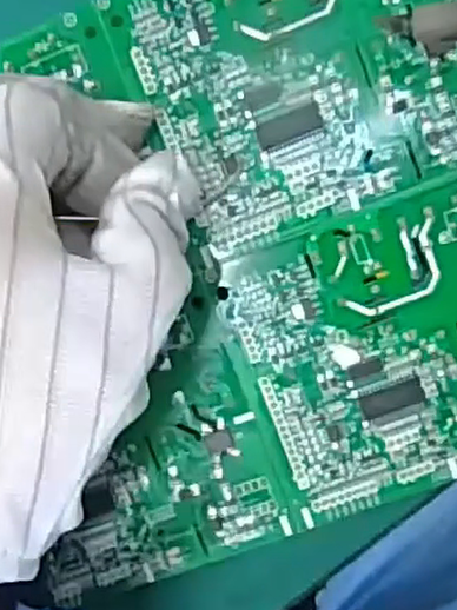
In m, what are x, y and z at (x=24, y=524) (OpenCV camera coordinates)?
(-0.046, 0.050, 0.185)

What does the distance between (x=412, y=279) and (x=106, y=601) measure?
138 mm

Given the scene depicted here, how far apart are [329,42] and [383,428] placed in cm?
11.1

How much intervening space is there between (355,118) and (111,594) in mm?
163

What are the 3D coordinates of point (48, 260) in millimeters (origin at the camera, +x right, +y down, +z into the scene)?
(-39, -10, 183)

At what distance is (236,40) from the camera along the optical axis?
0.240 metres

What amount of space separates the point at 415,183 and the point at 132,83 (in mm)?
86

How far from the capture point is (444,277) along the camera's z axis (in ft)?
0.785

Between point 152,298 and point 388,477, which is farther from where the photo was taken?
point 388,477

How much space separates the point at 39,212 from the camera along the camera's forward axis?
18.8 cm

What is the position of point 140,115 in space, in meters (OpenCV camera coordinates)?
(-0.024, -0.051, 0.231)

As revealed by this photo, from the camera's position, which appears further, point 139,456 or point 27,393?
point 139,456

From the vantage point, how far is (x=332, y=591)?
0.402 metres

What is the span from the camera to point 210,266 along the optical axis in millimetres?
245

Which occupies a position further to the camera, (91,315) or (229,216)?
(229,216)

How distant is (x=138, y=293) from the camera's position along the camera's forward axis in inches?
7.51

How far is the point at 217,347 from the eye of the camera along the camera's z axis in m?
0.247

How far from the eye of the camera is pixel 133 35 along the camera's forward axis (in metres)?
0.242

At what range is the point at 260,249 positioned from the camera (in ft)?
0.798

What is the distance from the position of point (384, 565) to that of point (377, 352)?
195mm

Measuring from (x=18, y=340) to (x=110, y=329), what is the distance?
20 millimetres
